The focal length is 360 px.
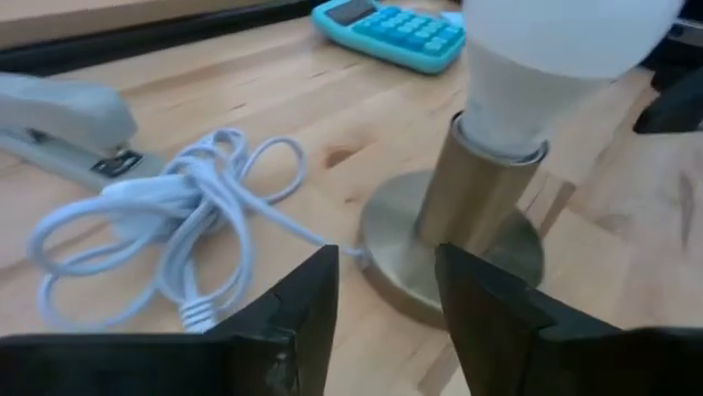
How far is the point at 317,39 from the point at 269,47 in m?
0.06

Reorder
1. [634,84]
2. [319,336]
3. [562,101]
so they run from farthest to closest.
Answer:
[634,84] → [562,101] → [319,336]

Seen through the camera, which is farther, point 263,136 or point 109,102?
point 263,136

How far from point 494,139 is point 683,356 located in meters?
0.10

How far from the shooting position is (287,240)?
0.19 m

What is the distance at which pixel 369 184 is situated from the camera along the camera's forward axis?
22.9 centimetres

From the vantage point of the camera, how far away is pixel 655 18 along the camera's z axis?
0.282 feet

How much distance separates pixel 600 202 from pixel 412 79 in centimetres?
19.4

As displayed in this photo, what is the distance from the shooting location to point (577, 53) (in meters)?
0.09

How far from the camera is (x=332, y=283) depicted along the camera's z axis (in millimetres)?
91

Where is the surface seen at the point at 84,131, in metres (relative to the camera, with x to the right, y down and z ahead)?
(-0.134, -0.035, 0.175)

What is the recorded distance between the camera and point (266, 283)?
6.64 inches

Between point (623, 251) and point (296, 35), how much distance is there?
1.178 ft

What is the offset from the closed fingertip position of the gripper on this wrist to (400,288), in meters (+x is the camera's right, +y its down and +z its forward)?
(0.011, 0.020, 0.051)

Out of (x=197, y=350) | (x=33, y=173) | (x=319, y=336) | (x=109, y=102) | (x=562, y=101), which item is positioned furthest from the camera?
(x=33, y=173)

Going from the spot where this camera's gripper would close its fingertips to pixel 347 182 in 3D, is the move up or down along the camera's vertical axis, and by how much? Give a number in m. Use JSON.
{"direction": "up", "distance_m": 0.031}

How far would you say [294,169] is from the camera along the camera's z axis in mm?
231

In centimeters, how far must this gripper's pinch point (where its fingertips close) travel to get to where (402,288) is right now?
5.6

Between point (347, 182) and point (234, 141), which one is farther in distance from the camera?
point (347, 182)

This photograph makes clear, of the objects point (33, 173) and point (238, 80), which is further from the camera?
point (238, 80)

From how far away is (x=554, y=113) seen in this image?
0.360 ft

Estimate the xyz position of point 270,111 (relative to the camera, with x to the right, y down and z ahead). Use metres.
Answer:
(-0.065, -0.070, 0.277)

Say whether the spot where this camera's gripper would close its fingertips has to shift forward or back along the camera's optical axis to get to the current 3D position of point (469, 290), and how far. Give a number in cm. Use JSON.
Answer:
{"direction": "back", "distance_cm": 2.8}

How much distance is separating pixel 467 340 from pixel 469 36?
87 millimetres

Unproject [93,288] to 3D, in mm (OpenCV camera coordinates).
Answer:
(-115, 38, 155)

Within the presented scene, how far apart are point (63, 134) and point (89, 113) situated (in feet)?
0.09

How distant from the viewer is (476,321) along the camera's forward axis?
0.08 m
